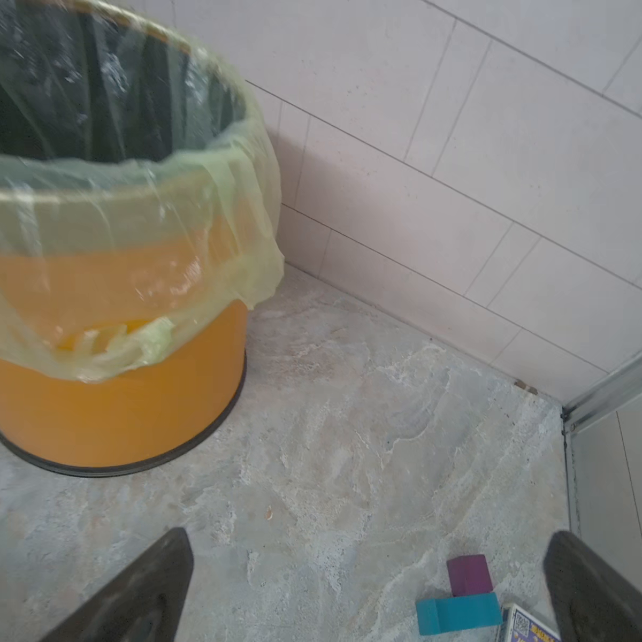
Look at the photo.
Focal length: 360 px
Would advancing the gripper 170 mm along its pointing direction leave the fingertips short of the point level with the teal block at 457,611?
nope
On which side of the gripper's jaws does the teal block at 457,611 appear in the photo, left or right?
right
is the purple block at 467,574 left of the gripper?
nope
